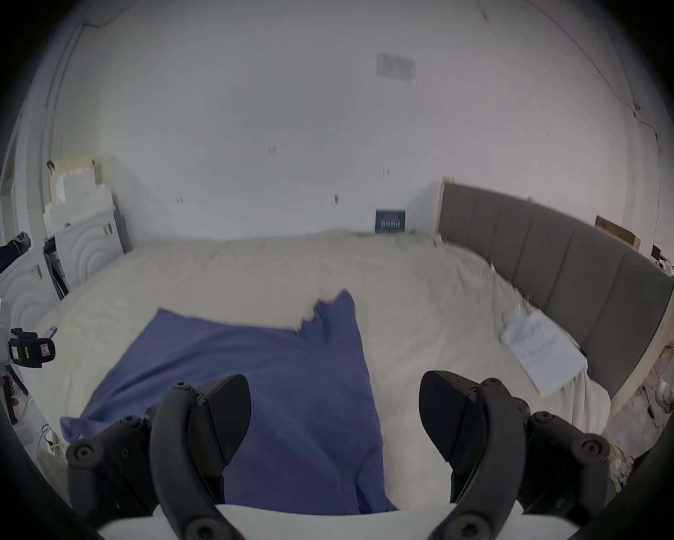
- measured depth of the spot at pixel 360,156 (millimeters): 1043
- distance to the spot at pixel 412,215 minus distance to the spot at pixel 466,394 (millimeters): 1125
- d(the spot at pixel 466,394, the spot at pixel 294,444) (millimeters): 290
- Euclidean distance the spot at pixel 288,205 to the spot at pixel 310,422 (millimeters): 1076
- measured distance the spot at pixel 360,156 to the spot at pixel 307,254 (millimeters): 625
